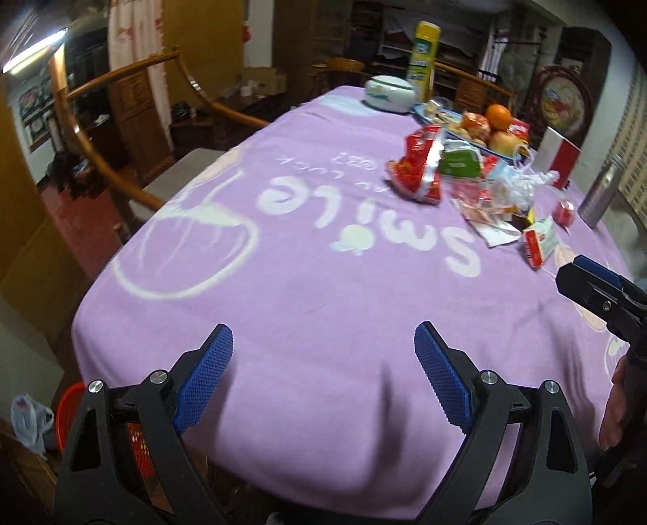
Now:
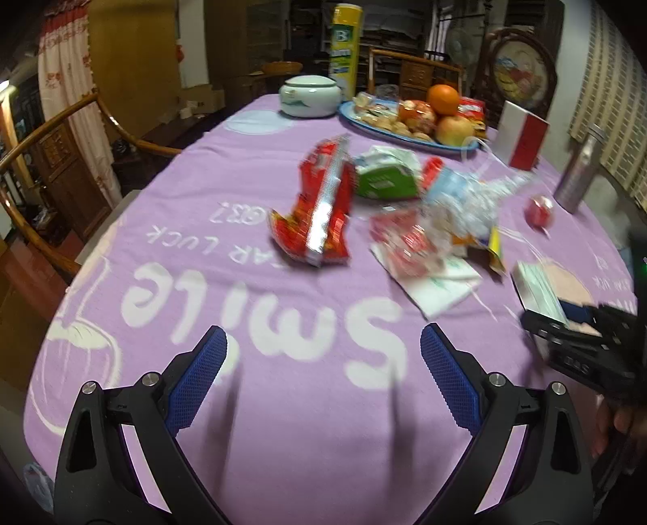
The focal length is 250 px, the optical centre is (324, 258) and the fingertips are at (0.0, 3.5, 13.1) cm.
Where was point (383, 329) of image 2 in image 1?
[465, 245]
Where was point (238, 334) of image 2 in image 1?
[373, 227]
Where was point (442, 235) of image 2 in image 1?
[498, 202]
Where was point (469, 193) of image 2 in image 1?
[516, 179]
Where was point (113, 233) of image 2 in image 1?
[240, 152]
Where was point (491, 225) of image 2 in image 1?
[530, 203]
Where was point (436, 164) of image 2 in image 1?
[493, 161]
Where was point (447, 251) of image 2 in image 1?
[500, 213]
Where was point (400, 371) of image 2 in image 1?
[477, 271]
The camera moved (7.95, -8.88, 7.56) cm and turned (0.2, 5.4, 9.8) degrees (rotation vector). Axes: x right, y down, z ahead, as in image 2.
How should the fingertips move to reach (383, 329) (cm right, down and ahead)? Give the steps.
Match in image 1: (465, 245)
Lens distortion: too large to triangulate
Depth ~ 17.4 cm
Right of the camera ~ 4.4 cm
Down from the camera ~ 5.2 cm
From the fingertips = (right, down, depth) - fingertips = (4.4, 5.2, 17.4) - (0.0, 3.5, 13.1) = (4.4, 1.7, 4.3) cm
Between the fingers? no
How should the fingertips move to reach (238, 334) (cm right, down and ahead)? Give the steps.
Match in image 1: (373, 227)
Lens distortion: small
Corrected for the turn = (373, 227) rotated by (-0.2, -5.4, -9.8) degrees = (343, 222)
Shift in y = 222 - 334 = -112 px
Pixels from centre = 222 - 258 = -36 px
Depth = (focal length * move down - pixels from centre * move ahead) / shift = (250 * (-8.88) - (-36) * 7.56) / (-112) = (-2220 - (-272.16)) / (-112) = -1947.84 / (-112) = 17.4 cm
Right of the camera ~ -6.4 cm
Down from the camera ~ 5.7 cm
From the fingertips = (right, down, depth) - fingertips = (-6.4, 5.7, 17.4) - (0.0, 3.5, 13.1) = (-6.4, 2.2, 4.3) cm
Between the fingers? no
